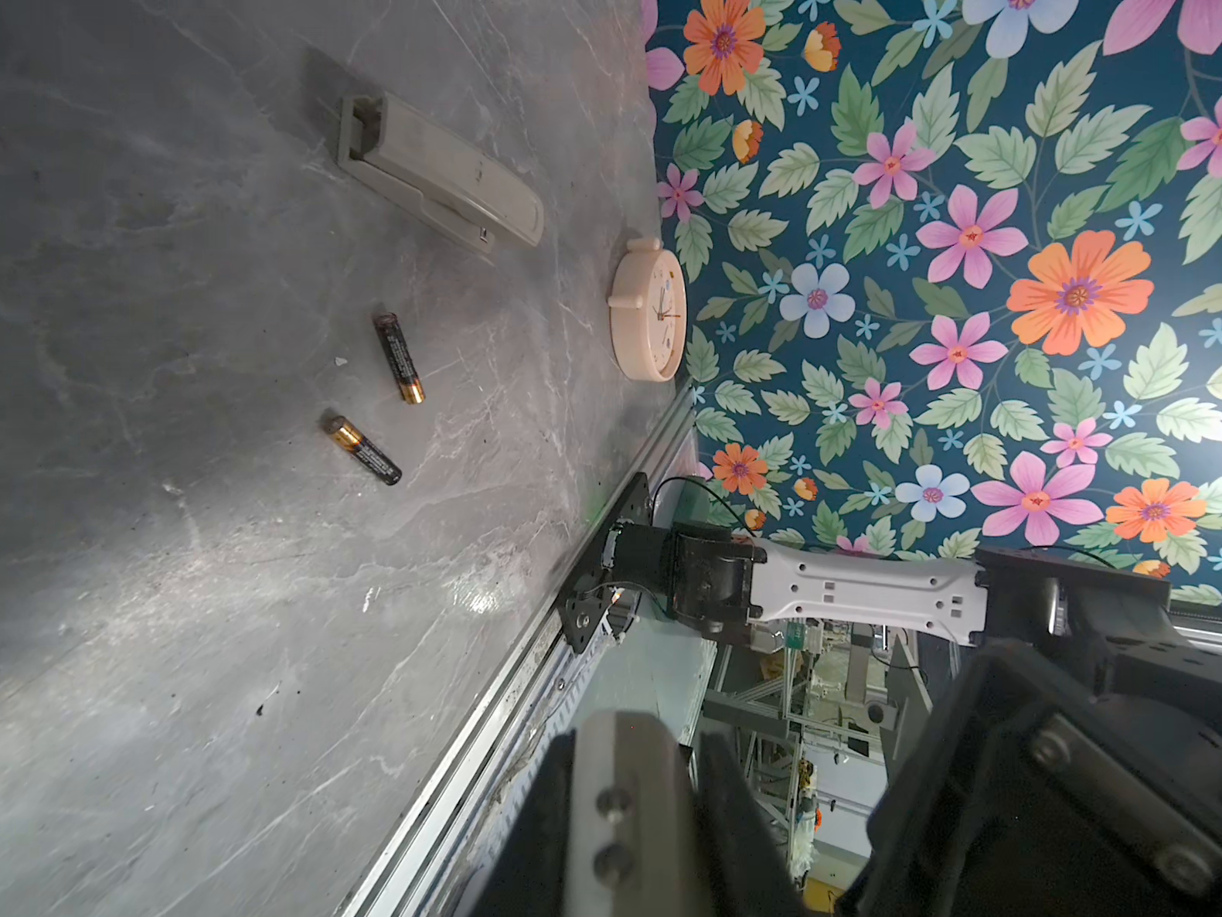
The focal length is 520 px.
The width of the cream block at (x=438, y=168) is 45 mm.
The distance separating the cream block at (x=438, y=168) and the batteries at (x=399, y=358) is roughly 87 mm.
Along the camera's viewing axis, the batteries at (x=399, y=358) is 266 mm out.
